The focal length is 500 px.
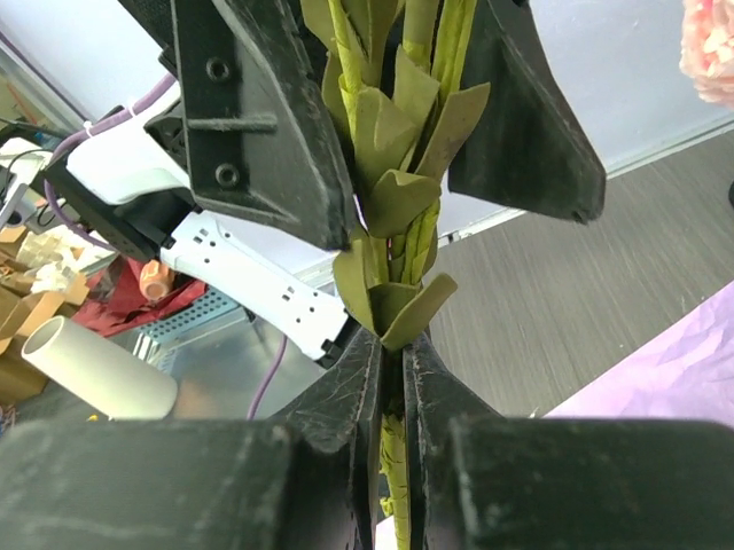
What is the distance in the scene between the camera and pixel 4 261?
301.9 centimetres

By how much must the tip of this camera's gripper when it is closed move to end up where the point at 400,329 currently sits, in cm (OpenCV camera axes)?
(0.0, -0.4, -3.0)

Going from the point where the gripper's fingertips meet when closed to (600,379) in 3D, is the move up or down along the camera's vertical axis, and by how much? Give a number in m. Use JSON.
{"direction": "down", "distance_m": 0.094}

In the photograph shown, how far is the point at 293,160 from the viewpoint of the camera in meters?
0.11

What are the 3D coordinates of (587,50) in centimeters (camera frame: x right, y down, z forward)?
(30.0, -30.4, 64.8)

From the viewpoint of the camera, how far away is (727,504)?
0.03 meters

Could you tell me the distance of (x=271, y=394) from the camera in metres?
0.75

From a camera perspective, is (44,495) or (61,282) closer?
(44,495)

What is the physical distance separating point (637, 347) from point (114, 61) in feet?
2.38

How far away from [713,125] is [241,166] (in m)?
0.77

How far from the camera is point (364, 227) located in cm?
11.4

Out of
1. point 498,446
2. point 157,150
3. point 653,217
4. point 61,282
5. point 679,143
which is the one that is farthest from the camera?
point 61,282

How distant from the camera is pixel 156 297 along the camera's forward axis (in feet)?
2.89

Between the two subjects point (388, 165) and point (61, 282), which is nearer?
point (388, 165)

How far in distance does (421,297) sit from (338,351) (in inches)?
16.50

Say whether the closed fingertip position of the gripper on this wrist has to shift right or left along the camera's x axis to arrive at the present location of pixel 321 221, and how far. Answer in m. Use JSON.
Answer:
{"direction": "left", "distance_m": 0.017}

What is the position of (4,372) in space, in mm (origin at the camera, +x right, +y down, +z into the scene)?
(-1748, 474, 2512)

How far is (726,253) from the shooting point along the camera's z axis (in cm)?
53.3

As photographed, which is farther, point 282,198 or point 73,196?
point 73,196

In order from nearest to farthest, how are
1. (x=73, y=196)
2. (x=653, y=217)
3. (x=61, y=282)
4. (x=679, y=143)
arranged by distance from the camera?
(x=73, y=196), (x=653, y=217), (x=679, y=143), (x=61, y=282)

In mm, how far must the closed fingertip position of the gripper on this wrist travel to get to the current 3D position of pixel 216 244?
407

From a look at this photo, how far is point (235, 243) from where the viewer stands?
0.53m

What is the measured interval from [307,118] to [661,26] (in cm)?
72.3

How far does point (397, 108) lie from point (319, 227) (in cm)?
3.0

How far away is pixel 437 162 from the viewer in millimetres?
109

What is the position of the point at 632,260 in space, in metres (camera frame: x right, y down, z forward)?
(0.329, -0.018, 0.589)

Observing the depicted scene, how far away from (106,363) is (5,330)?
233.1 centimetres
